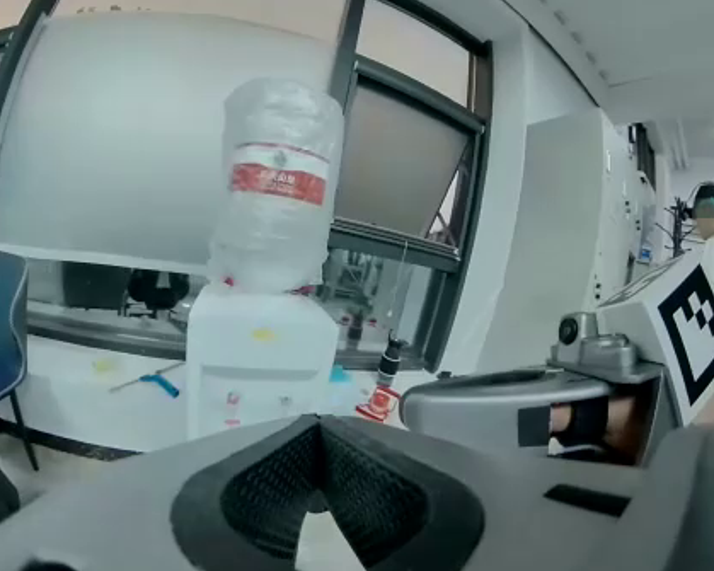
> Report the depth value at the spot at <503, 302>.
123.4 centimeters
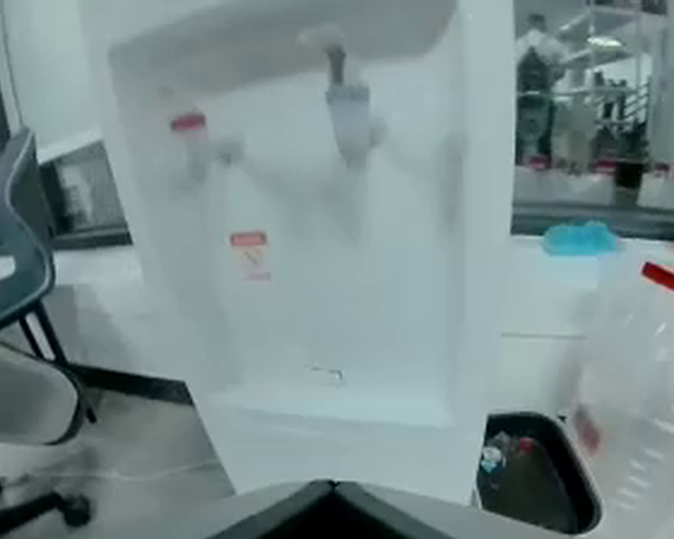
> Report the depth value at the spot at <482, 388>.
26.8 centimeters
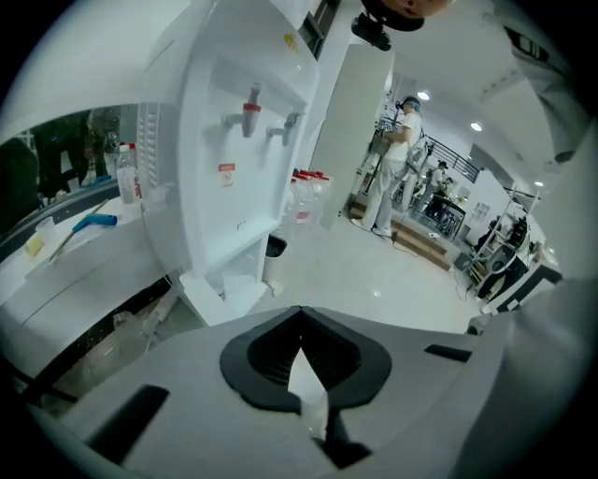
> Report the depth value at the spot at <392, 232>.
174.5 centimeters
